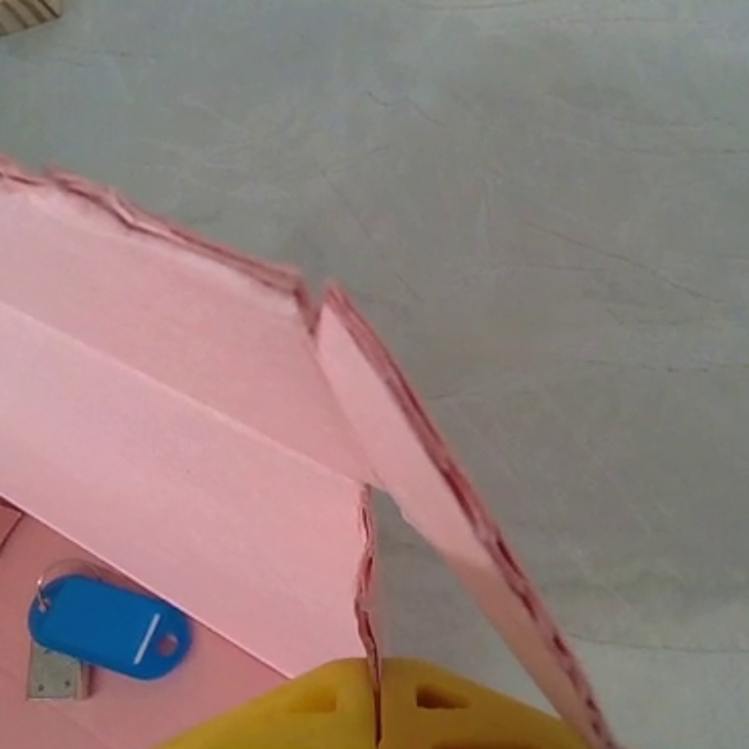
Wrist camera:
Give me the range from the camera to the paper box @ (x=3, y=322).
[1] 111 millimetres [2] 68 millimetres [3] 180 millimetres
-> [1]
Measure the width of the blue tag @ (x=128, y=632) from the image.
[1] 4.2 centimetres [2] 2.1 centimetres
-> [2]
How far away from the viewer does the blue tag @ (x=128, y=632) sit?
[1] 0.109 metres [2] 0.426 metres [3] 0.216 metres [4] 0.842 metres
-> [3]
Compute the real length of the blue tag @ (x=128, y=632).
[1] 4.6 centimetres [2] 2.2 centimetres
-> [1]
